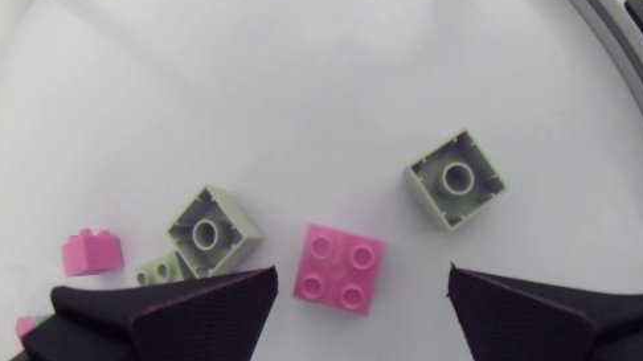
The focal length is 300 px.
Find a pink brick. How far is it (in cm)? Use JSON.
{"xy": [340, 254], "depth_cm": 11.6}
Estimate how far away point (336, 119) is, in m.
0.143
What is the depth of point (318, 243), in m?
0.116
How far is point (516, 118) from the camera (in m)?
0.140
